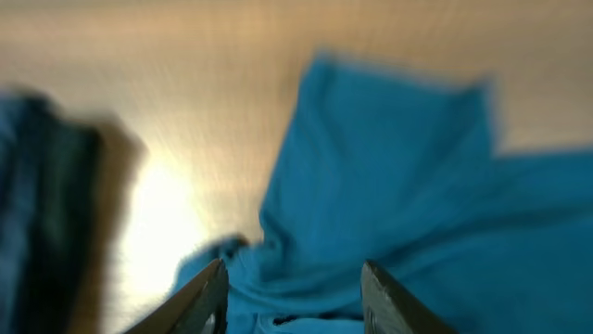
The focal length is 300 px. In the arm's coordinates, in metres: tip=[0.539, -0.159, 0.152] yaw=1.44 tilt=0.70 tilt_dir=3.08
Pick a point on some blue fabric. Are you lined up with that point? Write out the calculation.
Blue fabric: at (394, 193)
Going straight down, the gripper lands at: (305, 254)
Error right in the picture ≈ 0.073 m
Error up in the picture ≈ 0.050 m
Picture right, in the arm's axes = (cos(yaw), sin(yaw)) = (cos(1.44), sin(1.44)) = (0.130, 0.991)
Picture up, in the arm's axes = (-sin(yaw), cos(yaw)) = (-0.991, 0.130)
Move = error right × picture right + error up × picture up = 0.073 × (0.130, 0.991) + 0.050 × (-0.991, 0.130) = (-0.040, 0.079) m
New position = tip + move = (0.539, -0.159) + (-0.040, 0.079) = (0.499, -0.080) m
Distance to move = √((-0.040)² + 0.079²) = 0.089 m
Lined up (within 0.02 m)? 0.089 ≥ 0.02, so no
